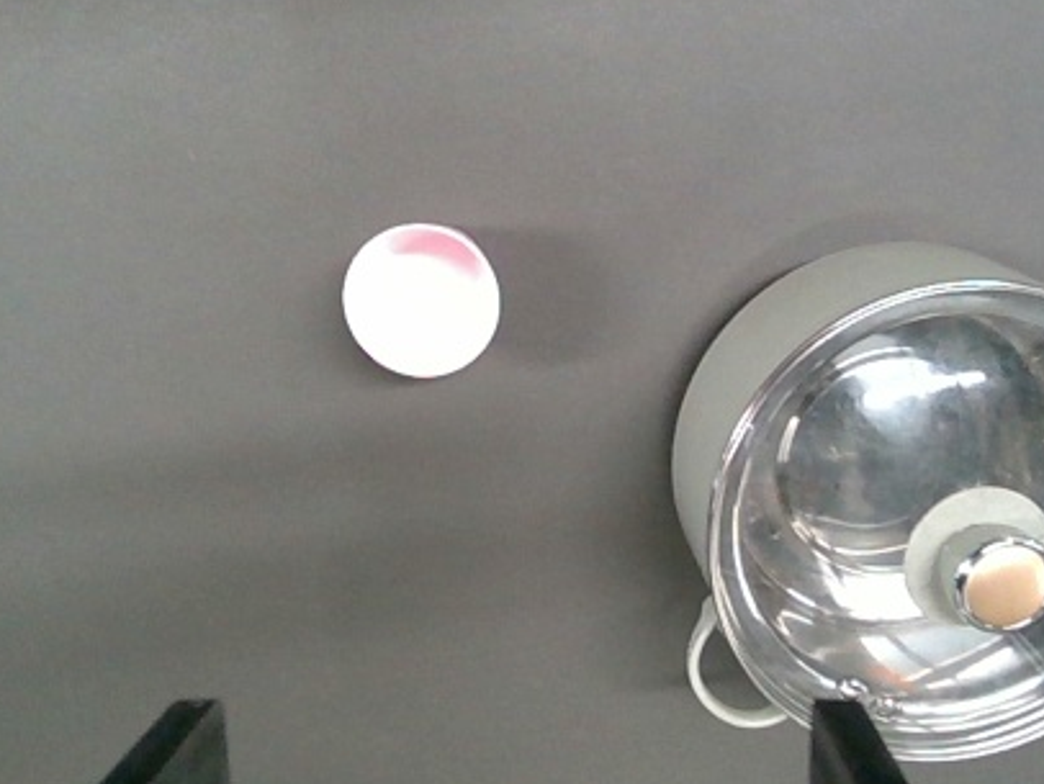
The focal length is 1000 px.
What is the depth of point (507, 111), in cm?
55.3
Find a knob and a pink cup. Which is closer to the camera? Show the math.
Knob: pixel (986, 569), depth ≈ 41.9 cm
Pink cup: pixel (417, 299), depth ≈ 53.6 cm
Compare the depths: 41.9 < 53.6
Closer to the camera: knob
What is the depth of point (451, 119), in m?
0.55
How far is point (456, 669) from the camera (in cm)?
63.5
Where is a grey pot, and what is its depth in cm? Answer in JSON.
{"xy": [765, 381], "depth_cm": 46.3}
